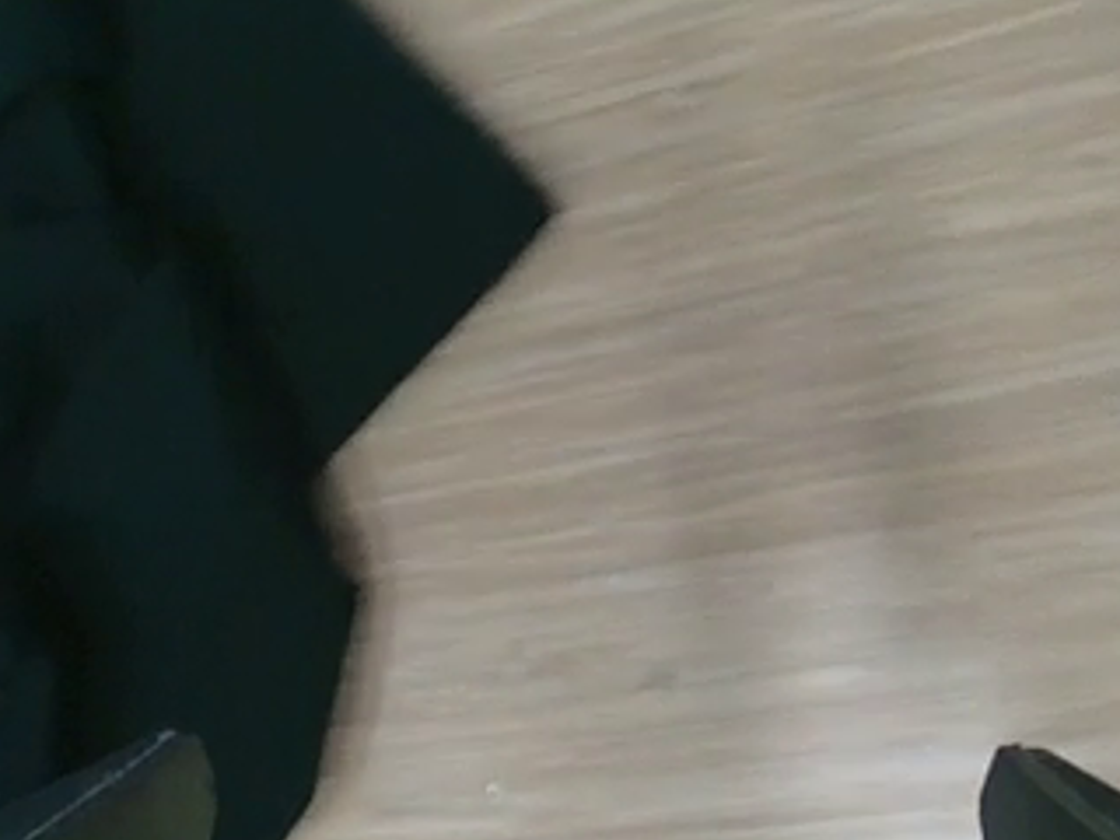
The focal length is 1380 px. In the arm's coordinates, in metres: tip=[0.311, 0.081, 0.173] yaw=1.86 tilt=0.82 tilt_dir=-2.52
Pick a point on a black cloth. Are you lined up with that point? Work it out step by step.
Black cloth: pixel (40, 218)
Going straight down, the gripper lands at: (834, 611)
Gap right in the picture ≈ -0.175 m
Gap up in the picture ≈ 0.084 m
Picture right, in the arm's axes = (cos(yaw), sin(yaw)) = (cos(1.86), sin(1.86)) = (-0.285, 0.958)
Picture up, in the arm's axes = (-sin(yaw), cos(yaw)) = (-0.958, -0.285)
Move = gap right × picture right + gap up × picture up = -0.175 × (-0.285, 0.958) + 0.084 × (-0.958, -0.285) = (-0.031, -0.192) m
Target = tip + move = (0.311, 0.081) + (-0.031, -0.192) = (0.280, -0.111) m
Length of the move = √((-0.031)² + (-0.192)²) = 0.194 m
Lined up (within 0.02 m)? 0.194 ≥ 0.02, so no
